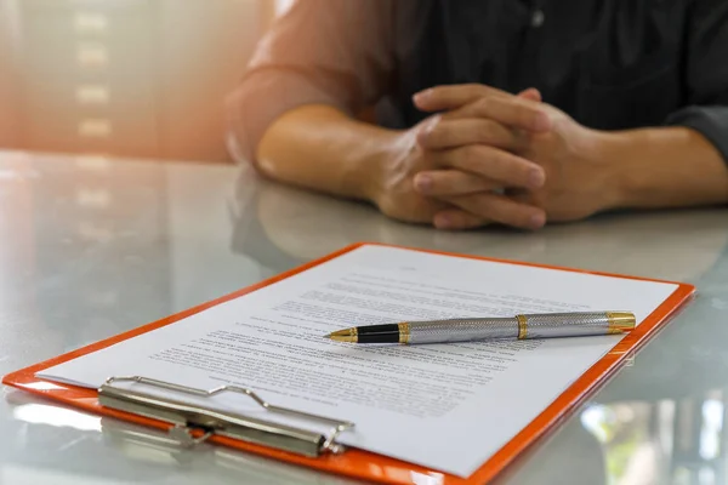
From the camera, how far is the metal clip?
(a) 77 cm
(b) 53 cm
b
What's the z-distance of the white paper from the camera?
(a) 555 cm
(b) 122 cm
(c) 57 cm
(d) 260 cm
c
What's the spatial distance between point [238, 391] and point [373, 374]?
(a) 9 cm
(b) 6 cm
b
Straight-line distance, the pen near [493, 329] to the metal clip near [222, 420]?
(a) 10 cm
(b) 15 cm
b
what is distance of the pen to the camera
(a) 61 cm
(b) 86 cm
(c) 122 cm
a
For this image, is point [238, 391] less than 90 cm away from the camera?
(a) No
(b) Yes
b
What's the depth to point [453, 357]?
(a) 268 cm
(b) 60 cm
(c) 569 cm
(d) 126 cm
b
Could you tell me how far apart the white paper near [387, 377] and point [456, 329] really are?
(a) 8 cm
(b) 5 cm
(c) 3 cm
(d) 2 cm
b
